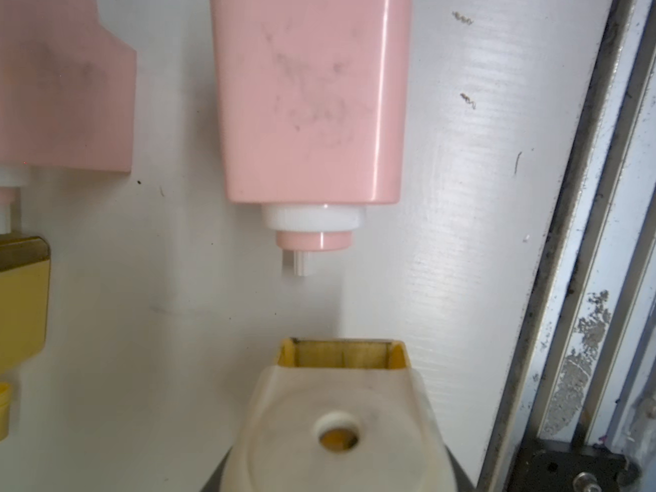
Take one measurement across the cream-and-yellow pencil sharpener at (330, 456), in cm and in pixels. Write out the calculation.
Real span ~ 4.5 cm
Edges: (229, 456), (448, 456)
Apparent span = 448 - 229 = 219 px
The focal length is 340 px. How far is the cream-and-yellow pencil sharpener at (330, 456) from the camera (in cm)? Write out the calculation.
Distance from the camera = focal length * real span / apparent span = 340 * 4.5 / 219 = 7.0 cm
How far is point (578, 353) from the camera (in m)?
0.188
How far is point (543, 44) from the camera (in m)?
0.157
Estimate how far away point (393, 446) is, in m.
0.068
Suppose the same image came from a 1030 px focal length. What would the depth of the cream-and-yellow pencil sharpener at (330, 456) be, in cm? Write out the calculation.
Distance from the camera = focal length * real span / apparent span = 1030 * 4.5 / 219 = 21.2 cm
